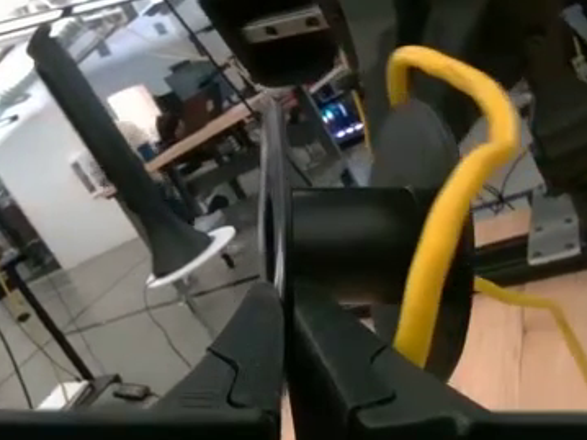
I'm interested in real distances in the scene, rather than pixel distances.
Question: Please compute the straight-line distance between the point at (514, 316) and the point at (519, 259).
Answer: about 8.6 cm

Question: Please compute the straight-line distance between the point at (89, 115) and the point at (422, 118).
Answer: about 184.6 cm

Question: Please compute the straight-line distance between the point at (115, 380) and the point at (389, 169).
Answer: about 298.3 cm

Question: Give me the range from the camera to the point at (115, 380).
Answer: about 281.9 cm

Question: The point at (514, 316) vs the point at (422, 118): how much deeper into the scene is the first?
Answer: about 42.1 cm

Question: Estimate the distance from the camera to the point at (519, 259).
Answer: about 62.8 cm

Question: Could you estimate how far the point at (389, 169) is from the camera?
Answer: about 15.5 cm

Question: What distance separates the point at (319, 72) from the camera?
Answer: about 24.2 cm

